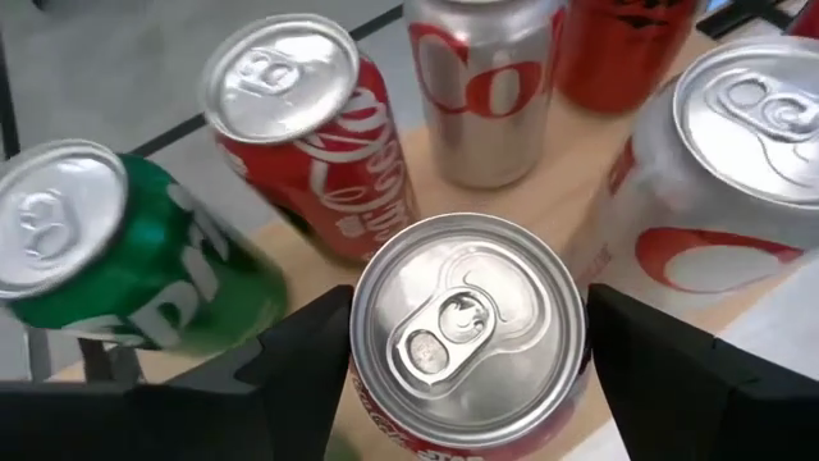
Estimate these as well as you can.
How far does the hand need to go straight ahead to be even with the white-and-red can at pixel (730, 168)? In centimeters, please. Approximately 0.6 centimeters
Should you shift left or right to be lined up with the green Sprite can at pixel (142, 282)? Left
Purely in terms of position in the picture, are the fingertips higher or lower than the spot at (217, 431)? Higher
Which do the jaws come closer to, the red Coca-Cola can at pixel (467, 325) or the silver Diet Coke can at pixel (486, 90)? The red Coca-Cola can
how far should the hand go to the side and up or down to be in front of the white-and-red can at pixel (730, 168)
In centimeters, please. Right by 6.9 centimeters, then up by 3.6 centimeters
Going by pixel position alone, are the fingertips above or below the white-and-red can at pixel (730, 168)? Below
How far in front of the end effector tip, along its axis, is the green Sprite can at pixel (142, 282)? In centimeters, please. Approximately 2.5 centimeters
